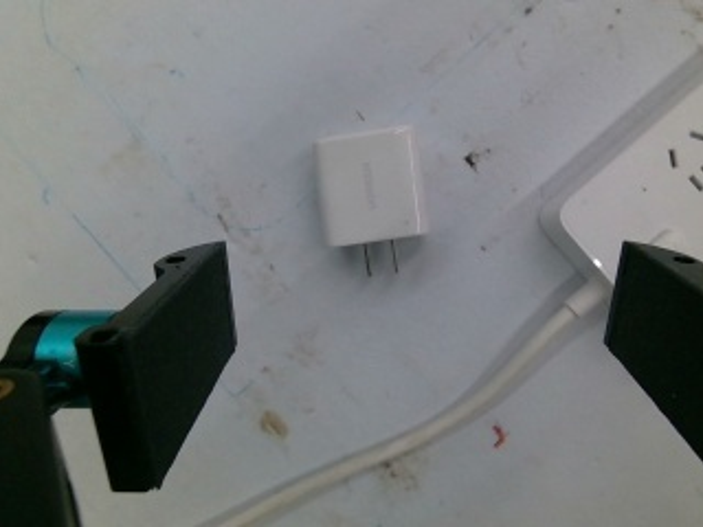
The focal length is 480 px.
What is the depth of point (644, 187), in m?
0.199
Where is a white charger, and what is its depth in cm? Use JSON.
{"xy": [372, 207], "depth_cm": 20.6}
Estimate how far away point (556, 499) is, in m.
0.235
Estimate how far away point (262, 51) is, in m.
0.236
